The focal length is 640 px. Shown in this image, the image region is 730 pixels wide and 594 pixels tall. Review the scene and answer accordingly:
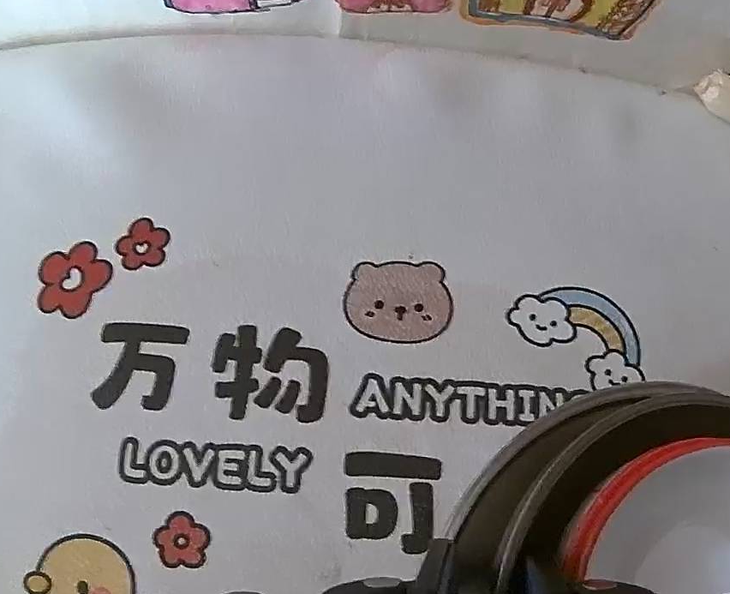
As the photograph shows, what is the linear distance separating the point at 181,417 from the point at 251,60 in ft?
0.535

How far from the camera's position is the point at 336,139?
0.264m

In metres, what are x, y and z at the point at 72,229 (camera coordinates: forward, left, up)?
(0.243, 0.121, 0.031)

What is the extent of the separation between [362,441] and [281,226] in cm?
8.8

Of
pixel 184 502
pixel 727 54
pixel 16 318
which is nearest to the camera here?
pixel 184 502

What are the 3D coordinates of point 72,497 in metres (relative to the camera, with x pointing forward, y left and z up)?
(0.201, 0.106, -0.065)

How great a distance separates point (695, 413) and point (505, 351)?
3.25 inches

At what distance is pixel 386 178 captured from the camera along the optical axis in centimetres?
25.7

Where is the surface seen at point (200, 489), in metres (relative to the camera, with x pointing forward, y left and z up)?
(0.205, 0.057, -0.062)

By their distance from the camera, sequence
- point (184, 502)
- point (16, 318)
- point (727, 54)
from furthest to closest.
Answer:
point (727, 54)
point (16, 318)
point (184, 502)

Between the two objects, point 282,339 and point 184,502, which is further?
point 282,339

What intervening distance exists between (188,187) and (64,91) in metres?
0.094

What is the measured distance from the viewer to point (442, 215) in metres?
0.251

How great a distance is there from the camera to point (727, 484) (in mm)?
145

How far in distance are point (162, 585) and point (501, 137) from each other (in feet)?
0.724

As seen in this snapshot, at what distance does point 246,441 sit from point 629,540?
12.9 cm

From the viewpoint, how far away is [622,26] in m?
0.265

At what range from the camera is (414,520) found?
20.3 cm

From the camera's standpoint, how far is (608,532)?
14.4 centimetres

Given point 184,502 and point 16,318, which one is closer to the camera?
point 184,502

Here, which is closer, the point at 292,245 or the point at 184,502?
the point at 184,502

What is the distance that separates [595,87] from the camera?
285 mm

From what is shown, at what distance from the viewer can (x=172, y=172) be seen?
0.255 metres
